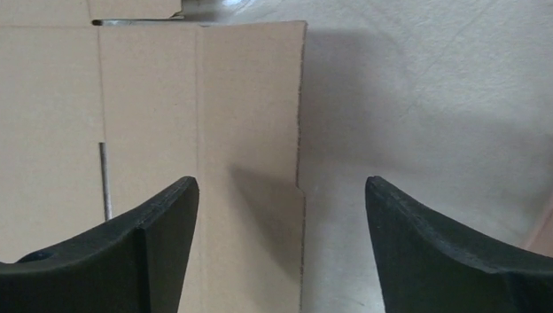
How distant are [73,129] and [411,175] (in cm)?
17.9

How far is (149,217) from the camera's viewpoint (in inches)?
3.95

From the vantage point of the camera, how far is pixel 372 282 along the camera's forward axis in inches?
7.68

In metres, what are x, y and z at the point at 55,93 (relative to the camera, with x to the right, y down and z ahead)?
(-0.120, -0.034, 0.209)

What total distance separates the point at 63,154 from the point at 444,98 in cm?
20.1

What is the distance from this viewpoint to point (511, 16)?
158 millimetres

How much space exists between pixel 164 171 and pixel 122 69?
0.187 ft

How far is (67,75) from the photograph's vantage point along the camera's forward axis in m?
0.206

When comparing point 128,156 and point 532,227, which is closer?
point 532,227

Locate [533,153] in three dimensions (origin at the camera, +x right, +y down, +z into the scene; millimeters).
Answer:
(114, -1, 167)

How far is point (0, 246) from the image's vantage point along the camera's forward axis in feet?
0.782

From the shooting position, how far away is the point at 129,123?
0.204m

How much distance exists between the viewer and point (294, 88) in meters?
0.132

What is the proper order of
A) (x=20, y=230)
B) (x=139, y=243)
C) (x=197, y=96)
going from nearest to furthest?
(x=139, y=243) < (x=197, y=96) < (x=20, y=230)

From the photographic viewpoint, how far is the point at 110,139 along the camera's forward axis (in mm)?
208

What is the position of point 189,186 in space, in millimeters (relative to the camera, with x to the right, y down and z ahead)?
(-30, 10, 133)

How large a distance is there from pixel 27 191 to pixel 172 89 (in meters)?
0.111

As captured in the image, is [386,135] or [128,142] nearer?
[386,135]

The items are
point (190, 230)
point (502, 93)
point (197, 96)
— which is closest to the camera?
point (190, 230)

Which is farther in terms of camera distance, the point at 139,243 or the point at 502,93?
the point at 502,93

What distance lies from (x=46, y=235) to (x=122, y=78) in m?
0.108

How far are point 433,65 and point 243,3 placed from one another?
0.092m

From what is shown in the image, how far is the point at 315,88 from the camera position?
18.1 centimetres
